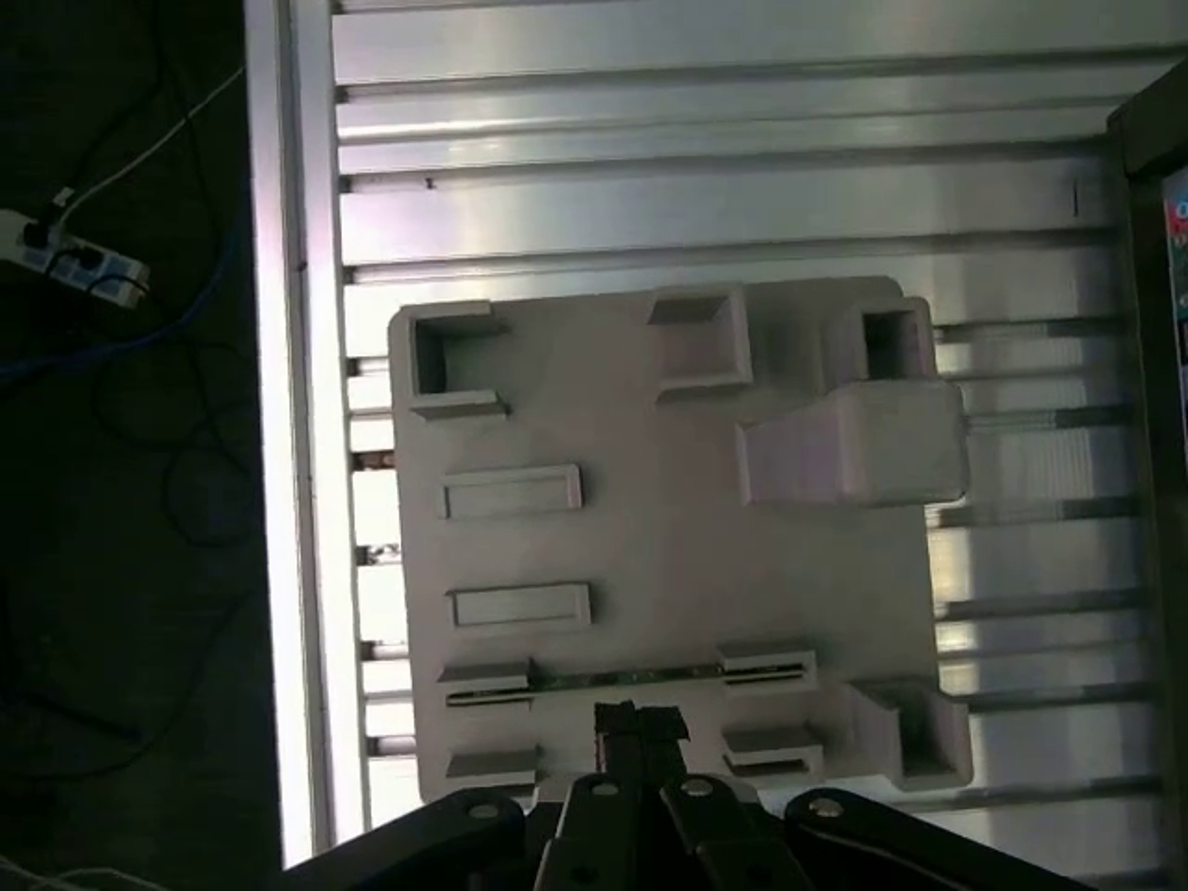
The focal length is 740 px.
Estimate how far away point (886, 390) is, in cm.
16.8
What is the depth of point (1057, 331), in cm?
31.8
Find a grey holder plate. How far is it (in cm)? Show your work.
Location: (687, 539)
Edge pixels: (401, 552), (924, 531)
Apparent size = √((924 - 401)² + (552 - 531)²) = 523 px
True size ≈ 21.8 cm
Depth = focal length × true size / apparent size = 740 × 21.8 / 523 = 30.8 cm
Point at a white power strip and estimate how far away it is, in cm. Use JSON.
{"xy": [75, 260], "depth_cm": 110.8}
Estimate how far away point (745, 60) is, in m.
0.320
